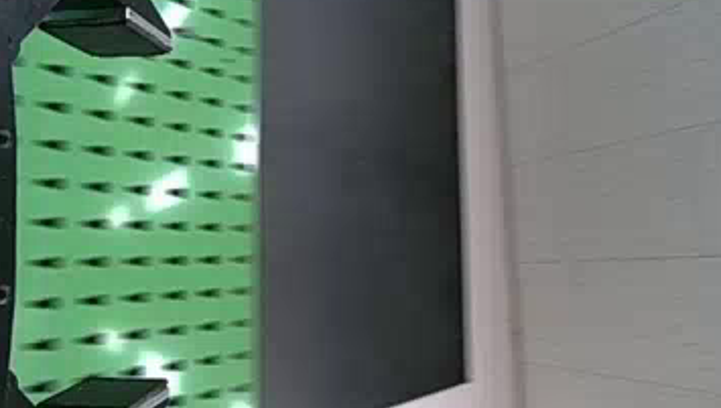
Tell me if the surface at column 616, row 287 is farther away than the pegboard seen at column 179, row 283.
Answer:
yes
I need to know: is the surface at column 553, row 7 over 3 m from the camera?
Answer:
no
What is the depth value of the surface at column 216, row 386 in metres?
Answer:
0.654 m
